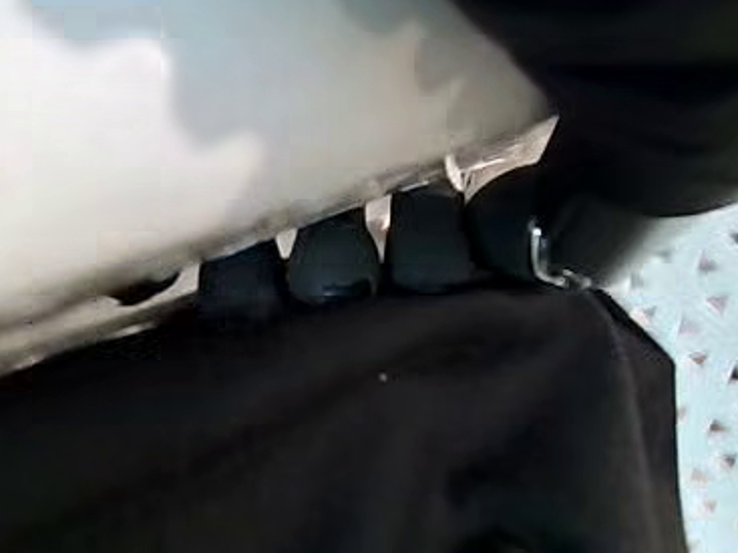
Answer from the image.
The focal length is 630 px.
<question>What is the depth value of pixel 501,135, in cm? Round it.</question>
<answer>About 10 centimetres</answer>
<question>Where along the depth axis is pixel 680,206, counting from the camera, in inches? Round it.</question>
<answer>About 3 inches</answer>
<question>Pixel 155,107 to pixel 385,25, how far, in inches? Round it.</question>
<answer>About 1 inch</answer>
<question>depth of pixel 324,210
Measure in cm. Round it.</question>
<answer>About 8 centimetres</answer>
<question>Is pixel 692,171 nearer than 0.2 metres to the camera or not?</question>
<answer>Yes</answer>
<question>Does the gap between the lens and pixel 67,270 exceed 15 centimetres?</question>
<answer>No</answer>
